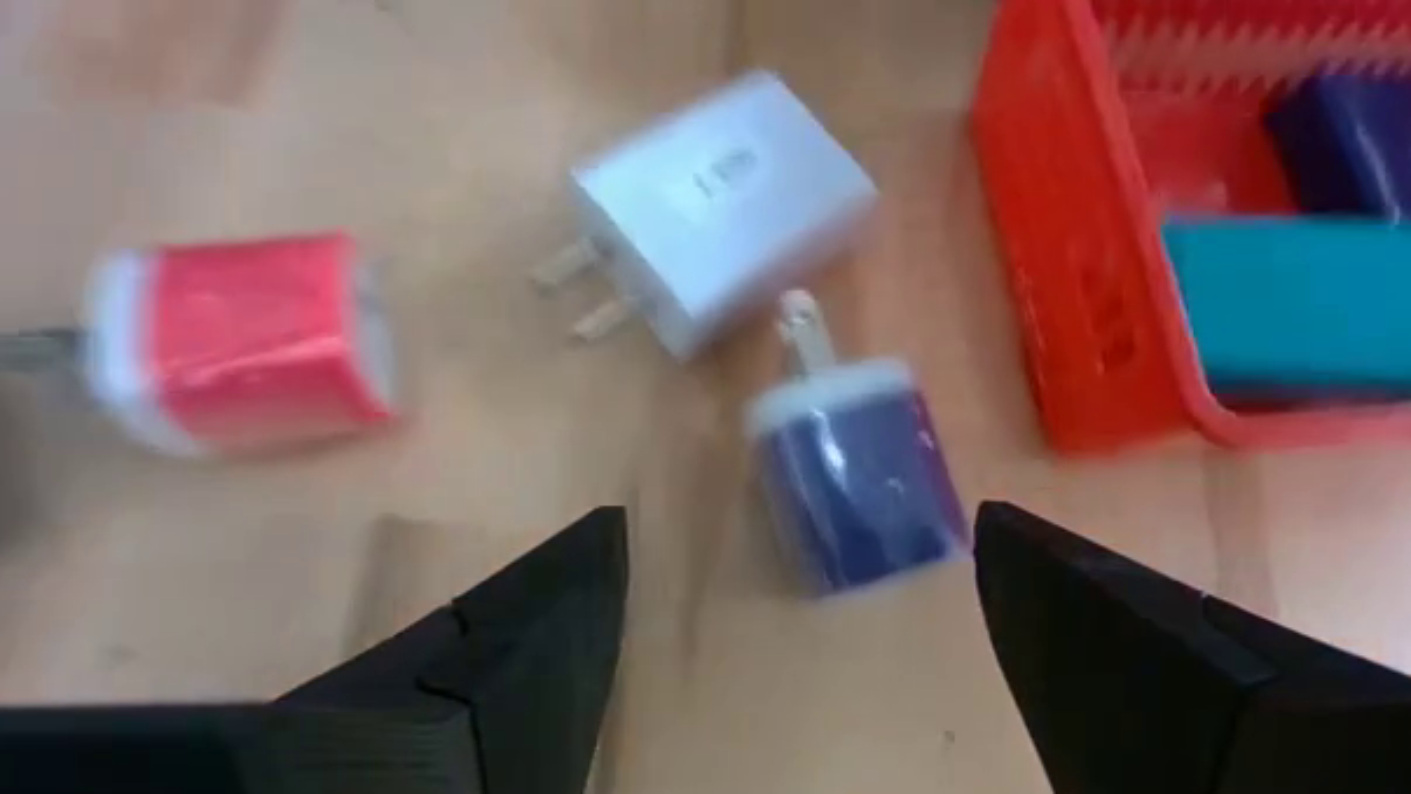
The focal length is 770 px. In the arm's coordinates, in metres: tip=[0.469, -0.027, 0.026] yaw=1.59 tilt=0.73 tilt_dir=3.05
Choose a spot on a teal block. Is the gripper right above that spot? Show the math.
Teal block: pixel (1356, 298)
Spot straight below the gripper: (803, 561)
Offset right in the picture ≈ 0.108 m
Offset up in the picture ≈ 0.050 m
Picture right, in the arm's axes = (cos(yaw), sin(yaw)) = (cos(1.59), sin(1.59)) = (-0.019, 1.000)
Picture up, in the arm's axes = (-sin(yaw), cos(yaw)) = (-1.000, -0.019)
Move = offset right × picture right + offset up × picture up = 0.108 × (-0.019, 1.000) + 0.050 × (-1.000, -0.019) = (-0.052, 0.107) m
Target = tip + move = (0.469, -0.027) + (-0.052, 0.107) = (0.417, 0.080) m
Distance to move = √((-0.052)² + 0.107²) = 0.119 m
Lined up (within 0.02 m)? 0.119 ≥ 0.02, so no
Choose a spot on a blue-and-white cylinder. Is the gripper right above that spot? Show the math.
Blue-and-white cylinder: pixel (855, 478)
Spot straight below the gripper: (803, 561)
Offset right in the picture ≈ 0.007 m
Offset up in the picture ≈ 0.012 m
Picture right, in the arm's axes = (cos(yaw), sin(yaw)) = (cos(1.59), sin(1.59)) = (-0.019, 1.000)
Picture up, in the arm's axes = (-sin(yaw), cos(yaw)) = (-1.000, -0.019)
Move = offset right × picture right + offset up × picture up = 0.007 × (-0.019, 1.000) + 0.012 × (-1.000, -0.019) = (-0.012, 0.007) m
Target = tip + move = (0.469, -0.027) + (-0.012, 0.007) = (0.457, -0.020) m
Distance to move = √((-0.012)² + 0.007²) = 0.014 m
Lined up (within 0.02 m)? 0.014 < 0.02, so yes
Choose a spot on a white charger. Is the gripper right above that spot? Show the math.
White charger: pixel (712, 209)
Spot straight below the gripper: (803, 561)
Offset right in the picture ≈ -0.016 m
Offset up in the picture ≈ 0.062 m
Picture right, in the arm's axes = (cos(yaw), sin(yaw)) = (cos(1.59), sin(1.59)) = (-0.019, 1.000)
Picture up, in the arm's axes = (-sin(yaw), cos(yaw)) = (-1.000, -0.019)
Move = offset right × picture right + offset up × picture up = -0.016 × (-0.019, 1.000) + 0.062 × (-1.000, -0.019) = (-0.062, -0.017) m
Target = tip + move = (0.469, -0.027) + (-0.062, -0.017) = (0.407, -0.044) m
Distance to move = √((-0.062)² + (-0.017)²) = 0.064 m
Lined up (within 0.02 m)? 0.064 ≥ 0.02, so no
